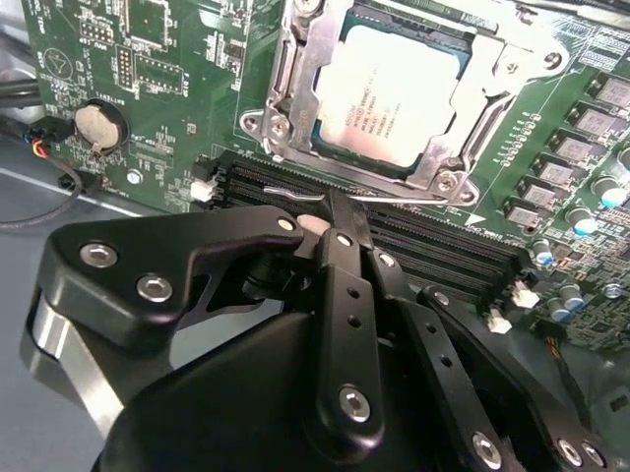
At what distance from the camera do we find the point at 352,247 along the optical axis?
0.121 metres

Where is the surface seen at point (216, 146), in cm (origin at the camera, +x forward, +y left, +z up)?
(17.2, 4.3, 3.9)

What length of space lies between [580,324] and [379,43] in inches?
6.75

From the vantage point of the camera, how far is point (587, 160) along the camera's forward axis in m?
0.144

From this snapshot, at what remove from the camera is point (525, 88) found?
134 millimetres

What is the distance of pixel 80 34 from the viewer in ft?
0.502

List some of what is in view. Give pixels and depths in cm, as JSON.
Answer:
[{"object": "shiny silver square cpu", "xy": [394, 92], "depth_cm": 13.6}, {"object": "green motherboard", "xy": [176, 109], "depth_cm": 16.5}]

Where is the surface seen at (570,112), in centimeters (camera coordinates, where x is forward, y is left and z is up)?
(13.6, -9.0, 4.3)

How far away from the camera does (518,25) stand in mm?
122

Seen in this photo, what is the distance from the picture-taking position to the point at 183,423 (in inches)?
2.18

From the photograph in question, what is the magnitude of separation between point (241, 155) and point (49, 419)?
0.118 meters

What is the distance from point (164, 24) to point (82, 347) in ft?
0.415

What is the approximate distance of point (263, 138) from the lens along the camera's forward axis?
0.160 m

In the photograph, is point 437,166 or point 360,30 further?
point 437,166

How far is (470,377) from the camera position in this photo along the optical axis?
0.333 feet

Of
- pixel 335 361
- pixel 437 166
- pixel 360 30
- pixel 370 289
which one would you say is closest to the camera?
pixel 335 361

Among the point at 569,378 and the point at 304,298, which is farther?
the point at 569,378
